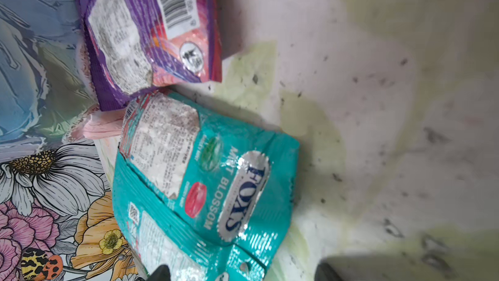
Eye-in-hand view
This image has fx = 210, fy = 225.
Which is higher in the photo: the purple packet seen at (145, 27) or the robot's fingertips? the purple packet seen at (145, 27)
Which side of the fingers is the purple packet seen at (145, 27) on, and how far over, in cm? left by 4.4
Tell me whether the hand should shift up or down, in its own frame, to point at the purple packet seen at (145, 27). up
